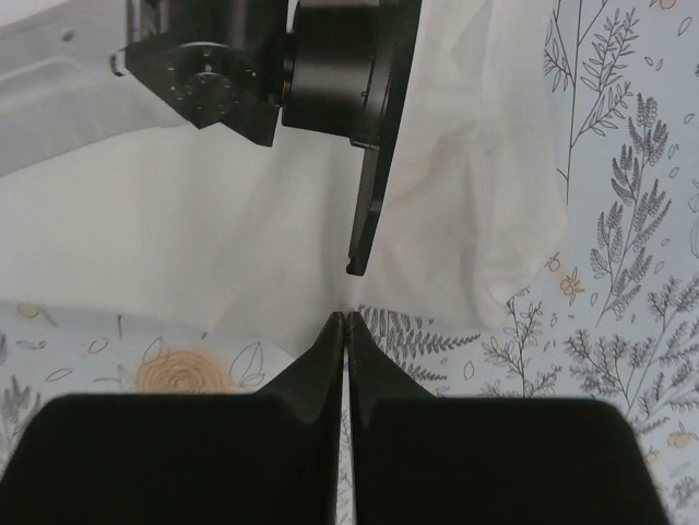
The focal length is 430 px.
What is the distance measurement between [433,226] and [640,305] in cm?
12.8

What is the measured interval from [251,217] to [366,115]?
6.8 cm

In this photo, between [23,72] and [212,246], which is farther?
[212,246]

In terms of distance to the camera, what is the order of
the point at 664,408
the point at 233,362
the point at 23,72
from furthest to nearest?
the point at 664,408
the point at 233,362
the point at 23,72

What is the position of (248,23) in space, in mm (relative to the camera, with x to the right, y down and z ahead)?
(-34, -82, 143)

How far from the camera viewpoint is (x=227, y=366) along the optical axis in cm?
20.9

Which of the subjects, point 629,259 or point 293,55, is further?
point 629,259

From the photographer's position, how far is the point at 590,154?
19.9cm

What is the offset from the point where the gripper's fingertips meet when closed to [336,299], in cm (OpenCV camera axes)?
(-0.5, -0.4, 5.2)

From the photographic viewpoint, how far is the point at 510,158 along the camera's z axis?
190 mm

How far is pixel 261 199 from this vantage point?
0.18 m

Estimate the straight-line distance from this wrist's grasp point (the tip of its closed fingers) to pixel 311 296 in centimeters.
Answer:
5.2

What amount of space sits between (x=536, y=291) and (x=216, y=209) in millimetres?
158

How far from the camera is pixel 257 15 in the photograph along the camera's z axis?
14.3 centimetres

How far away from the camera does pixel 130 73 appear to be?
14.4 centimetres

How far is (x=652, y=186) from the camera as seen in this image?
206 millimetres

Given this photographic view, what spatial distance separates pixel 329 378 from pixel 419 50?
14.3 centimetres

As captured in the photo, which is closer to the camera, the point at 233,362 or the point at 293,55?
the point at 293,55

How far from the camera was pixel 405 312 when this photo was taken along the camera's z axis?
20.6cm

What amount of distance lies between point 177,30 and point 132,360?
5.73 inches

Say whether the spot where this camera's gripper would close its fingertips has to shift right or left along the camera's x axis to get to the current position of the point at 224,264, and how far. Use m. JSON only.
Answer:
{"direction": "left", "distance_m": 0.054}

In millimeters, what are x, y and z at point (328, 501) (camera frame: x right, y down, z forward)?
(-3, 36, 66)

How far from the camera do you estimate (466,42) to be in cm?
17.7

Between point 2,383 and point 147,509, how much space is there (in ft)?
0.76

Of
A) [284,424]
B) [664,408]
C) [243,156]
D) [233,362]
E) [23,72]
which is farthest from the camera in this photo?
[664,408]

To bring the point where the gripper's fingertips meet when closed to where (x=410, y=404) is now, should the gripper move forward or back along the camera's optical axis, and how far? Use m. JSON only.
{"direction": "back", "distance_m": 0.116}

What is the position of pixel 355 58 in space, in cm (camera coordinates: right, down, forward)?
(0.2, -6.7, 13.8)
